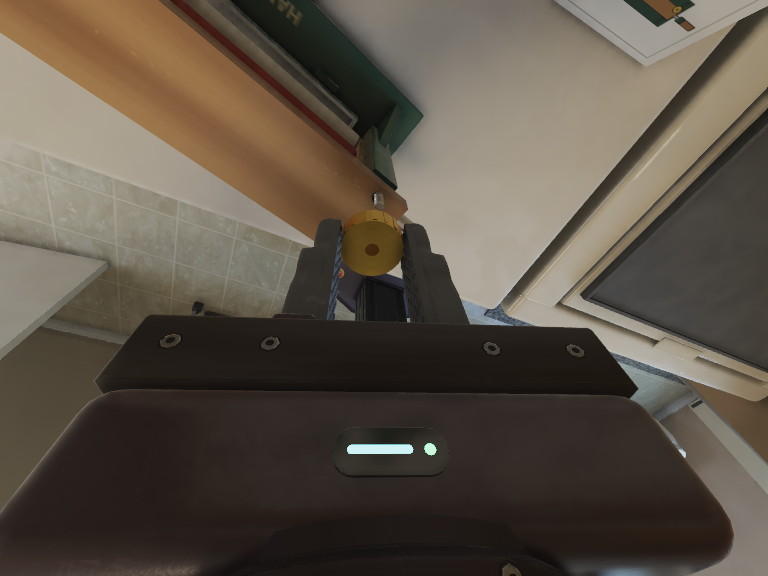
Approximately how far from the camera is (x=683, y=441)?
221.9 centimetres

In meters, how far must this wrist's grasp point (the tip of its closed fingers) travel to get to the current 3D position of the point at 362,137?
0.21

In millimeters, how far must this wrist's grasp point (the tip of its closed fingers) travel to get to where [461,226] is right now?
267

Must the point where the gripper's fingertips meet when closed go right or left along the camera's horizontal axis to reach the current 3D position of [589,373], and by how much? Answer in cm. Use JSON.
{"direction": "right", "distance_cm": 5.2}

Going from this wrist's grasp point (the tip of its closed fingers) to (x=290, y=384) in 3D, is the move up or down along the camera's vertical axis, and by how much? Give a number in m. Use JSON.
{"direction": "down", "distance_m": 0.044}

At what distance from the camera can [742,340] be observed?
0.54 m

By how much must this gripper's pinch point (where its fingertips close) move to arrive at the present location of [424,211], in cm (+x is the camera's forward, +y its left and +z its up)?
(22.6, -5.5, 6.8)

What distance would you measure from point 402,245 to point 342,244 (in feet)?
0.09

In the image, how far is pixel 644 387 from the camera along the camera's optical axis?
2213 millimetres

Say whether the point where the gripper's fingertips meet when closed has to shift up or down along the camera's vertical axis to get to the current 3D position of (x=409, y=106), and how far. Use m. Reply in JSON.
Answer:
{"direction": "up", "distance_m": 0.151}

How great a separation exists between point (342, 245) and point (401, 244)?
2.8 centimetres

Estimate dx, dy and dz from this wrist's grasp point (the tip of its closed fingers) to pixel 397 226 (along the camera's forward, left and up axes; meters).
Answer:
(-0.008, -0.013, 0.005)

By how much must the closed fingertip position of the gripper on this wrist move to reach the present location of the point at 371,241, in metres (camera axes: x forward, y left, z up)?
(-0.012, 0.000, -0.003)

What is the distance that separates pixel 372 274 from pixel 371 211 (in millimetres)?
31

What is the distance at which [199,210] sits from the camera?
1.32m

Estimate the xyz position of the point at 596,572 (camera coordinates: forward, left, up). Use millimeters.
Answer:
(49, -32, -43)

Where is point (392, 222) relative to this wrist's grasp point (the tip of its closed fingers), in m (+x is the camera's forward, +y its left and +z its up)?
(-0.012, -0.010, 0.006)

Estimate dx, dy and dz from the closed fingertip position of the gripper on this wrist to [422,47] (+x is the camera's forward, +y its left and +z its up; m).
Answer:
(0.130, -0.041, 0.195)

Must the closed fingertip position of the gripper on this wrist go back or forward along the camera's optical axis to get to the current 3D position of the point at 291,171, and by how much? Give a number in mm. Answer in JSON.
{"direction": "forward", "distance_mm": 27}

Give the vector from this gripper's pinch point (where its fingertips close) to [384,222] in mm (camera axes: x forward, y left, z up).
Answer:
(-17, -6, 5)
